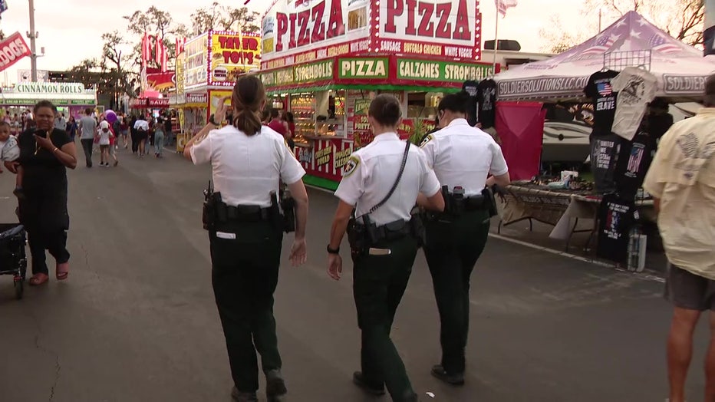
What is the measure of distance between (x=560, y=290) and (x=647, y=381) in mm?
2309

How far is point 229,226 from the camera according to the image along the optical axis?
3523 millimetres

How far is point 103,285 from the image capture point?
6.48 m

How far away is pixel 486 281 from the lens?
6.86 meters

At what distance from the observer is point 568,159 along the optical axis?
17797mm

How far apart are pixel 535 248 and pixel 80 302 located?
5740mm

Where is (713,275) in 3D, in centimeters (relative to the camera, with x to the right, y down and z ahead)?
(186, 39, 327)

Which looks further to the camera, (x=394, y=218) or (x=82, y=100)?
(x=82, y=100)

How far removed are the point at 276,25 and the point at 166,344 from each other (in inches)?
620

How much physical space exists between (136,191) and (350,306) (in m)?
9.60

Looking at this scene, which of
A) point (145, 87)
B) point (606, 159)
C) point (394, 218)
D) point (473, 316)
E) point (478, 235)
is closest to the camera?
point (394, 218)

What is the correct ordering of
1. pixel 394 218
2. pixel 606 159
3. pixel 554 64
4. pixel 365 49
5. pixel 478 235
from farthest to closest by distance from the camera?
pixel 365 49, pixel 554 64, pixel 606 159, pixel 478 235, pixel 394 218

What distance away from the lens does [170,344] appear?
483 centimetres

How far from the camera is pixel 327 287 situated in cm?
655

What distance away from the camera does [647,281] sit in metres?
6.95

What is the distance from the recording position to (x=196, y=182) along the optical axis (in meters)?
16.1

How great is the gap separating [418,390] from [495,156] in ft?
5.49

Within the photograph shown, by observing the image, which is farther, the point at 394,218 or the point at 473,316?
the point at 473,316

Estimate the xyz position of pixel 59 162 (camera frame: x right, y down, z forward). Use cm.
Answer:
(-293, -38, 618)

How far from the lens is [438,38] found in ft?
52.0

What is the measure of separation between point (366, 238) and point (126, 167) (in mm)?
18186

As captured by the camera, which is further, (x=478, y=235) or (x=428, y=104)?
(x=428, y=104)

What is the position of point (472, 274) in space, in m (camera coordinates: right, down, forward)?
(1.31, 0.83, 7.15)
